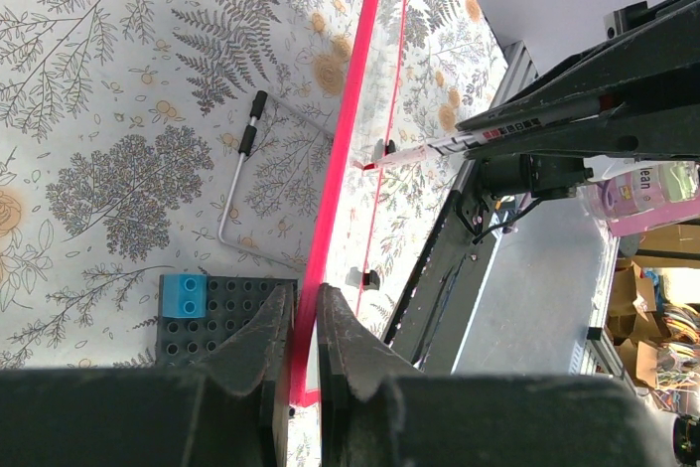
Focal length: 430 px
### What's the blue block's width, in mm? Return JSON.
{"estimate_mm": 35}

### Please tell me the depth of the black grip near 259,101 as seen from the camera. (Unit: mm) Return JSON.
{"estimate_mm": 397}

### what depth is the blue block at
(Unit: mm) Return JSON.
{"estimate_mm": 314}

